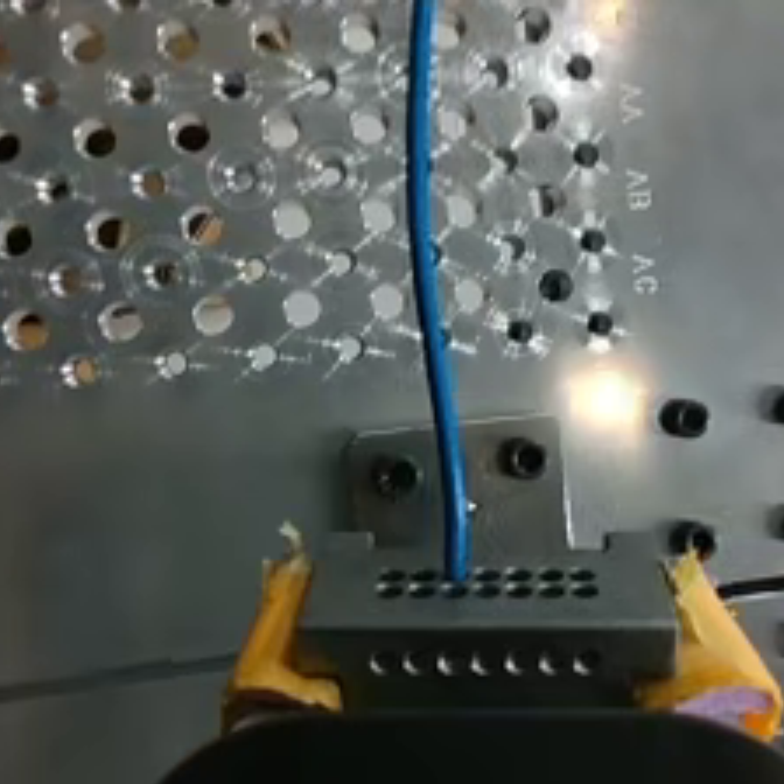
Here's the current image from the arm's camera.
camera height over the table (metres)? 0.25
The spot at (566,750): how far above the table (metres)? 0.17
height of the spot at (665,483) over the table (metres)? 0.00
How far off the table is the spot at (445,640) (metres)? 0.14
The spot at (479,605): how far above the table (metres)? 0.13
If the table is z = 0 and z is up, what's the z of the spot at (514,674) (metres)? 0.14
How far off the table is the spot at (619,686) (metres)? 0.14
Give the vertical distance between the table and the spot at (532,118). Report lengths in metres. 0.00
